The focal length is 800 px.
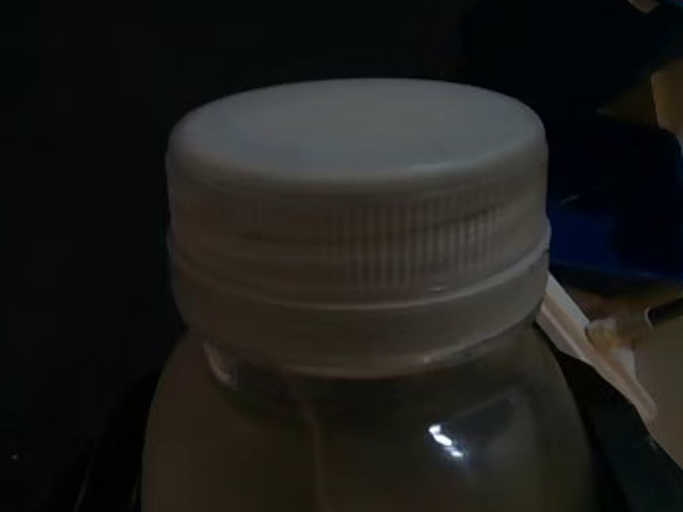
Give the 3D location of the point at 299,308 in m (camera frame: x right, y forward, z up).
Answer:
(-0.003, 0.062, -0.004)

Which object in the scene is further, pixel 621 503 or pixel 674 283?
pixel 674 283

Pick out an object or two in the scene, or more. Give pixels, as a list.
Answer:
- clear plastic bottle (354, 201)

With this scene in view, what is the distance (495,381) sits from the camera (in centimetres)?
6.9

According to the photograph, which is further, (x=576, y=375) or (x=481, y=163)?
(x=576, y=375)

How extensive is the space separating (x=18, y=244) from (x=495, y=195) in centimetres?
38.4

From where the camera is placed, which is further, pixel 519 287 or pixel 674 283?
pixel 674 283

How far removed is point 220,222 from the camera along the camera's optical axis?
6.3 cm

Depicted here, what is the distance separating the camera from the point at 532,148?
0.069m

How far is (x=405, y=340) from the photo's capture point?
2.49 inches

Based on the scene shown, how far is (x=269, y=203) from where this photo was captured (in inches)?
2.39

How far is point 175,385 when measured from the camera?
0.073 m

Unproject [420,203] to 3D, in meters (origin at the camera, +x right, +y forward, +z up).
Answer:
(0.006, 0.061, 0.004)

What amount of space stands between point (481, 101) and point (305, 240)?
27 mm

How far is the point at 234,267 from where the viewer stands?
0.063 meters

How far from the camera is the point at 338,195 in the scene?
60 mm
